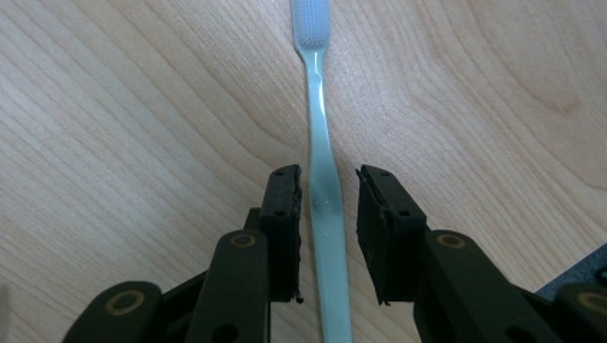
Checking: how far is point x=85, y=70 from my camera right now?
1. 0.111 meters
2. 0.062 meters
1
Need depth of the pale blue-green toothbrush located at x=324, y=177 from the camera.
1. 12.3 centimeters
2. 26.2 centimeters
1
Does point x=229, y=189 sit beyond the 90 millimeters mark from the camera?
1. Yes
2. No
1
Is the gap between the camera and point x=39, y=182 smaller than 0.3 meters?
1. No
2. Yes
2
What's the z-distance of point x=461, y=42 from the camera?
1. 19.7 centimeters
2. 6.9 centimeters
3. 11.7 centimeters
3
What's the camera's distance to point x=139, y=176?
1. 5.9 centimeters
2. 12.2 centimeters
2
